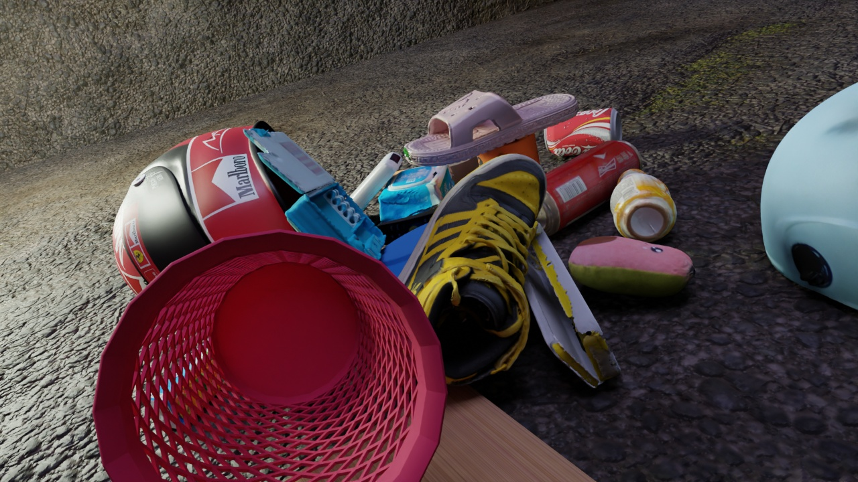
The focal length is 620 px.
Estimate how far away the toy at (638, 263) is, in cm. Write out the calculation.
Edge pixels: (570, 257), (691, 277)
Real span ≈ 11.3 cm
Span in pixels = √((691 − 570)² + (277 − 257)²) = 123 px
Distance = focal length × real span ÷ span in pixels = 620 × 11.3 ÷ 123 = 57.0 cm
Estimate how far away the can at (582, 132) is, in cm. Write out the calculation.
Edge pixels: (545, 145), (620, 119)
Real span ≈ 11.9 cm
Span in pixels = √((620 − 545)² + (145 − 119)²) = 79 px
Distance = focal length × real span ÷ span in pixels = 620 × 11.9 ÷ 79 = 93.4 cm
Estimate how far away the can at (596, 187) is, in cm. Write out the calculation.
Edge pixels: (537, 217), (639, 155)
Real span ≈ 14.6 cm
Span in pixels = √((639 − 537)² + (217 − 155)²) = 119 px
Distance = focal length × real span ÷ span in pixels = 620 × 14.6 ÷ 119 = 76.1 cm
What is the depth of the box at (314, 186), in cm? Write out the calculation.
Edge pixels: (257, 128), (376, 259)
Real span ≈ 18.3 cm
Span in pixels = √((376 − 257)² + (259 − 128)²) = 177 px
Distance = focal length × real span ÷ span in pixels = 620 × 18.3 ÷ 177 = 64.1 cm
